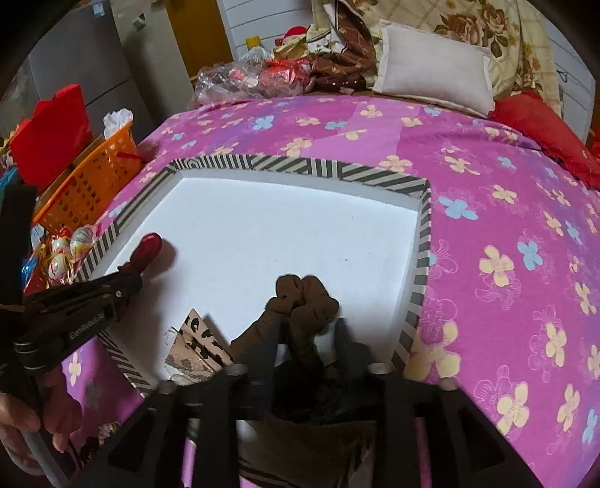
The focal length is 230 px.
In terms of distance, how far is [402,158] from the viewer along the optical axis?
24.5 centimetres

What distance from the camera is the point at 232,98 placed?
573 millimetres

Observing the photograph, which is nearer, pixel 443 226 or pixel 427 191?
pixel 427 191

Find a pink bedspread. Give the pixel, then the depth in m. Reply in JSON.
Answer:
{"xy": [488, 225], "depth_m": 0.171}

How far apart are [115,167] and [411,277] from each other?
0.545m

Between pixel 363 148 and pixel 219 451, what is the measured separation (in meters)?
0.304

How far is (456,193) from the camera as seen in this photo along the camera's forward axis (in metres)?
0.201

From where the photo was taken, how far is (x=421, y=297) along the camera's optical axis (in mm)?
108

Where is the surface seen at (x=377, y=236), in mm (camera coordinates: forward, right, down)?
(178, 61, -24)

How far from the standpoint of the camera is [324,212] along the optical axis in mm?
202

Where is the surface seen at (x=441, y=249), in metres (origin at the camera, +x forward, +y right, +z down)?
(0.165, 0.114, -0.014)

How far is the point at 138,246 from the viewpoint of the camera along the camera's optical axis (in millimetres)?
181

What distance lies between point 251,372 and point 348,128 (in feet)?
1.185

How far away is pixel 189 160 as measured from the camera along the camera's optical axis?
26.3cm

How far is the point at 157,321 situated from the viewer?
0.547 feet

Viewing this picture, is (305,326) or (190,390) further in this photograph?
(305,326)

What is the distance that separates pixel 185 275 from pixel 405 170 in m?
0.257

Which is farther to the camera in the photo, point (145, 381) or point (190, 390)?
point (145, 381)
